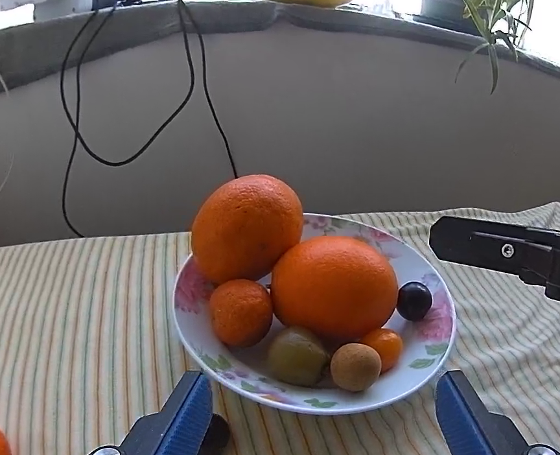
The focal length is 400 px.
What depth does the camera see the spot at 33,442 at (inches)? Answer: 6.7
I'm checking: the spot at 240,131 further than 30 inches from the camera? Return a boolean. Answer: False
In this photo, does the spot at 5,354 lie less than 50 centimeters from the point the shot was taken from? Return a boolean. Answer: True
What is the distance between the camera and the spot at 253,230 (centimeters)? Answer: 22.3
